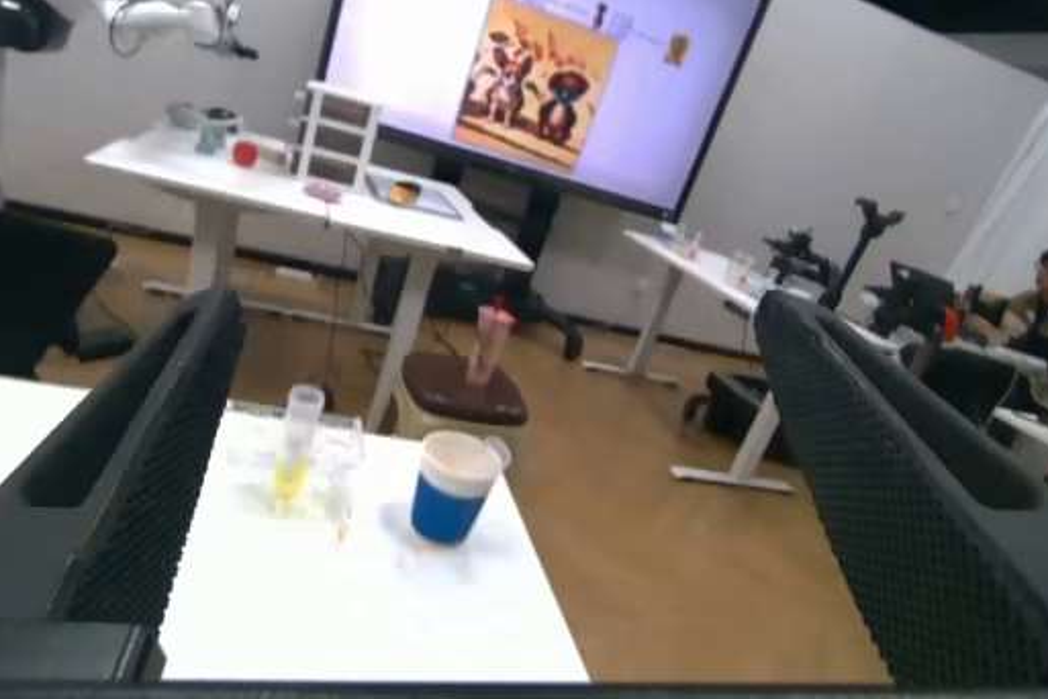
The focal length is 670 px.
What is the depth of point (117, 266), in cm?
287.2
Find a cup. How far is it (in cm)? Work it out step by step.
Pixel: (462, 464)
Edges: (451, 544), (469, 437)
Size in the image = √((469 - 451)² + (544 - 437)²) = 109 px
Physical size ≈ 10.1 cm
Depth = focal length × physical size / size in the image = 670 × 10.1 / 109 = 62.1 cm
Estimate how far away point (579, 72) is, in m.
3.04
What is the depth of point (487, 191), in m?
3.38
